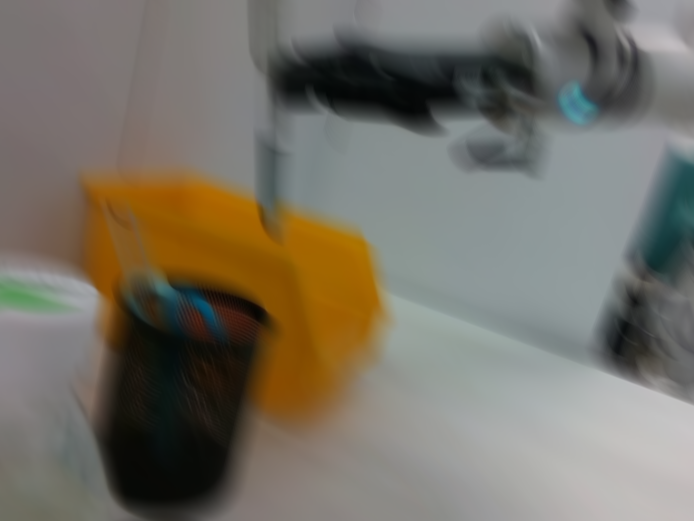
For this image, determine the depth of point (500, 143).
about 84.0 centimeters
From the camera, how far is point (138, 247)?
about 50.3 centimeters
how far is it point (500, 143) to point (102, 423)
about 62.0 centimeters
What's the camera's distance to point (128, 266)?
about 51.1 centimeters
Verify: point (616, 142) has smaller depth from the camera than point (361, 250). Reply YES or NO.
NO
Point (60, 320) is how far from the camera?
about 13.9 centimeters
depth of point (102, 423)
about 36.1 centimeters
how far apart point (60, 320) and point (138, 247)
about 37.8 centimeters
